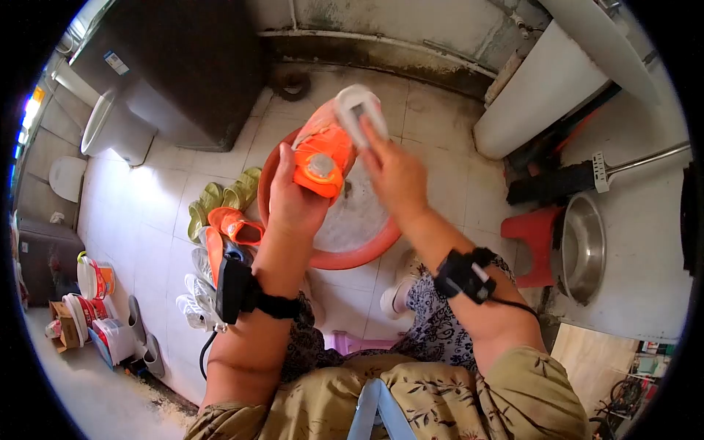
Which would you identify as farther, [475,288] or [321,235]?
[321,235]

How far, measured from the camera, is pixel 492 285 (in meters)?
0.21

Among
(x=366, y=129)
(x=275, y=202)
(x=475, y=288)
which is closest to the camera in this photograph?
(x=475, y=288)

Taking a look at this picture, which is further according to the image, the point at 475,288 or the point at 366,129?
the point at 366,129

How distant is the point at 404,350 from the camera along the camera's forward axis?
389 mm

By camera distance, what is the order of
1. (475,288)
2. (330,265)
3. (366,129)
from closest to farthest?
1. (475,288)
2. (366,129)
3. (330,265)

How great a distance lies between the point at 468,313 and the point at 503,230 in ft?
2.49

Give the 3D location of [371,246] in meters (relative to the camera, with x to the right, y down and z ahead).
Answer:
(0.048, 0.084, 0.696)

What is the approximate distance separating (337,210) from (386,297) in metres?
0.33

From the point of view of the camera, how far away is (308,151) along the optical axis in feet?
0.90

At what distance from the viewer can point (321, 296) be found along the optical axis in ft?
2.43

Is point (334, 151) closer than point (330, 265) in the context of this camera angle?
Yes

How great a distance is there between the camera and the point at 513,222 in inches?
32.62

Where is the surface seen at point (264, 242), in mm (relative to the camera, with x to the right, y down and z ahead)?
(-106, 27, 248)

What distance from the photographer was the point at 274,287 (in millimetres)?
238

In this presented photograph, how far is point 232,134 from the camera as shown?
2.653ft

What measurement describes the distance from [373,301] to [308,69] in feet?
3.43

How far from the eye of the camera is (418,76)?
2.876 feet

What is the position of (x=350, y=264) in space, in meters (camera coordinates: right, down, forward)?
(-0.016, 0.133, 0.656)

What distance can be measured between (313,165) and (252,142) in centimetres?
72.9

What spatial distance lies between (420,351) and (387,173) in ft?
1.05

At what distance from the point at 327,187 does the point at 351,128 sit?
0.315ft

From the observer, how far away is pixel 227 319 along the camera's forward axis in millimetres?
196
